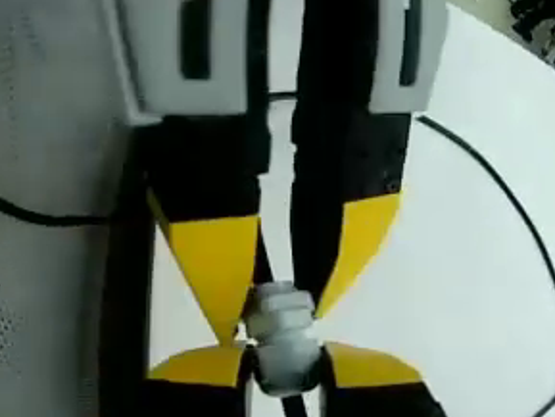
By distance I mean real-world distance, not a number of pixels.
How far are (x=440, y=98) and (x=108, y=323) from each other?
37.4 cm

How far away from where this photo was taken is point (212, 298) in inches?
3.60

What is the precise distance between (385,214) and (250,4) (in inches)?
2.55

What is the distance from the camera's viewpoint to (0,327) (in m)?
0.160

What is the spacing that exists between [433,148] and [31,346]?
0.347 m

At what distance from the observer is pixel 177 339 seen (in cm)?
20.0

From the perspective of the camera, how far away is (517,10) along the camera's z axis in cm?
307.2

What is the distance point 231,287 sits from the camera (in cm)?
9.2

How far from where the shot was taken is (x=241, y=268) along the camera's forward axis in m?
0.090

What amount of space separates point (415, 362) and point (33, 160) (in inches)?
10.75

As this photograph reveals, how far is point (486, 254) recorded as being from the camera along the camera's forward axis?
1.088 feet

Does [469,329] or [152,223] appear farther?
[469,329]

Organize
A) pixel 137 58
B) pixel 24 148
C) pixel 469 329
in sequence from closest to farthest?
pixel 137 58
pixel 24 148
pixel 469 329

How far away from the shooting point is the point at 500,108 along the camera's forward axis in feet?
1.499

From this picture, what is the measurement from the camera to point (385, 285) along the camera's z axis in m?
0.270

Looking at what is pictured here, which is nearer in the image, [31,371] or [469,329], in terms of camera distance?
[31,371]

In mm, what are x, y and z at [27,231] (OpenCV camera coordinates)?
(-131, 15, 184)

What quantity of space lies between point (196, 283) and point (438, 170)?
30.9 centimetres

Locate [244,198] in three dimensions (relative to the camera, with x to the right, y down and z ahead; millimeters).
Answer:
(-7, -2, 83)

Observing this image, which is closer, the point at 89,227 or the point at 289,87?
the point at 89,227

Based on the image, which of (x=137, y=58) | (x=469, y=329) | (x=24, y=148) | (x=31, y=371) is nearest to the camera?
(x=137, y=58)

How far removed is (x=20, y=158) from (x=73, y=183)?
36 mm

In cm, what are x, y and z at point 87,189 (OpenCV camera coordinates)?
(-10.6, -0.9, 20.9)
